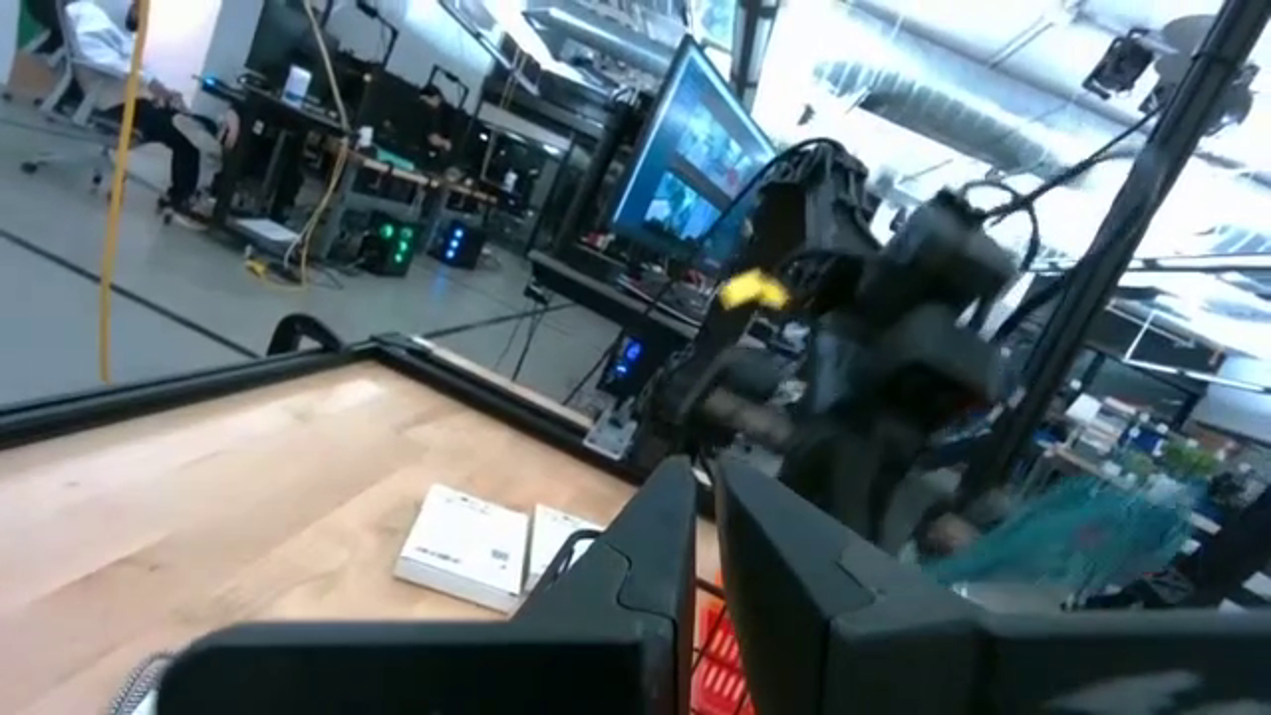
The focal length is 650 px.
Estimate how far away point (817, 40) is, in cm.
425.4
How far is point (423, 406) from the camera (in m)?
0.71
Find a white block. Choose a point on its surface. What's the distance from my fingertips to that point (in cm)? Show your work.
Where the fingertips would meet: at (700, 476), depth ≈ 11.0 cm
White block: at (461, 557), depth ≈ 44.3 cm
Ahead = object depth − fingertip depth = 44.3 − 11.0 = 33.3 cm
Right of the fingertips ≈ -13.4 cm
Down from the fingertips ≈ 11.4 cm
Distance = √(ahead² + right² + down²) = √(33.3² + (-13.4)² + 11.4²) = 37.7 cm
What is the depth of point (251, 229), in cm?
361.7
